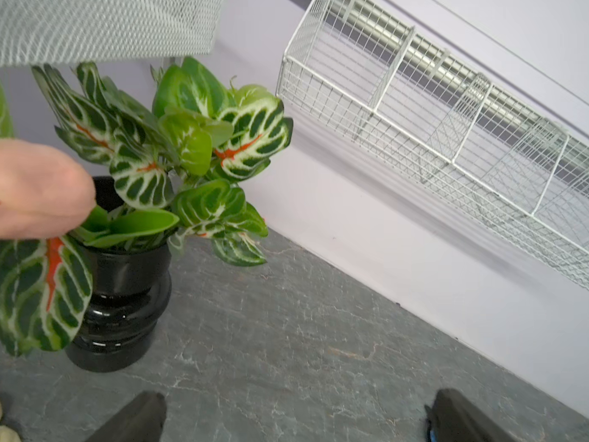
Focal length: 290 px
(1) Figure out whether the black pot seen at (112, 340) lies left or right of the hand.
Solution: Left.
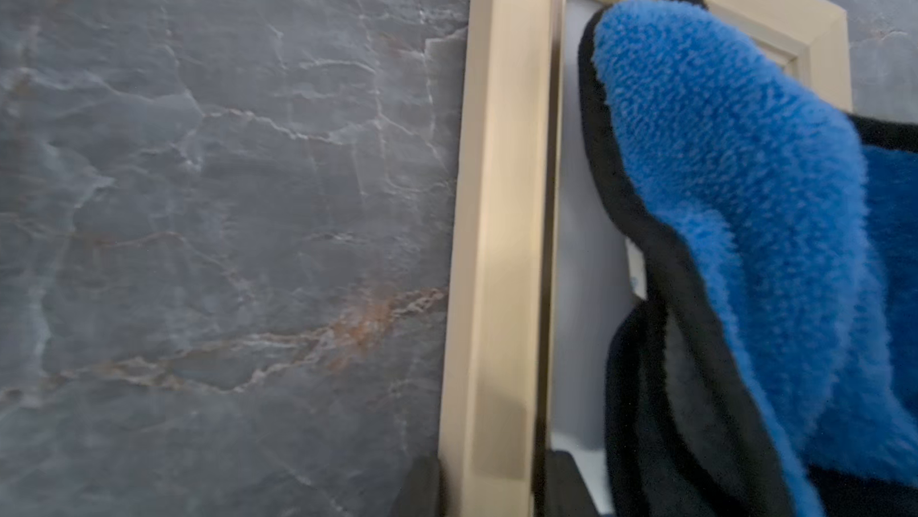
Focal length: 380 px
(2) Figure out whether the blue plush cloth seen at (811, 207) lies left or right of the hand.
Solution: Right.
